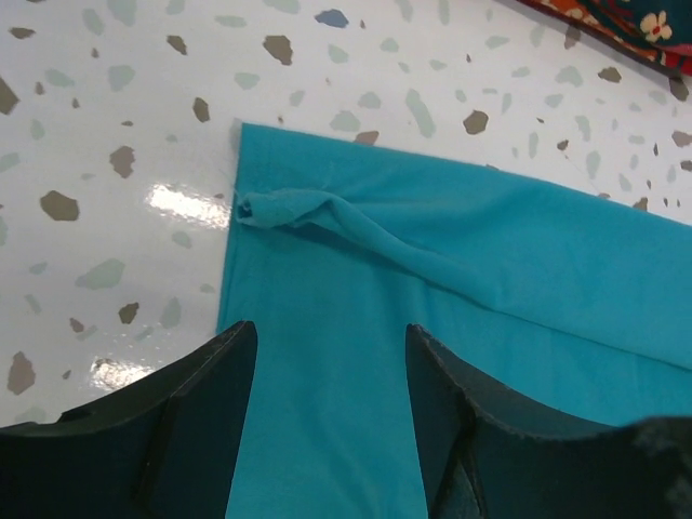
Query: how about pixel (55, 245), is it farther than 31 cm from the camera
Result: no
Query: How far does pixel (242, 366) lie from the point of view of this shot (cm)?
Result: The range from the camera to pixel (242, 366) is 12.8 cm.
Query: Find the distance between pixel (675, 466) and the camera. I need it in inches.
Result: The distance from the camera to pixel (675, 466) is 1.3 in.
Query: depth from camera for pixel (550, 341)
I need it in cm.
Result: Looking through the camera, pixel (550, 341) is about 27.9 cm away.
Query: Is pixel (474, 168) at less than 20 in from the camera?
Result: yes
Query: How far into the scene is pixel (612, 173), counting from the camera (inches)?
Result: The camera is separated from pixel (612, 173) by 11.7 in.
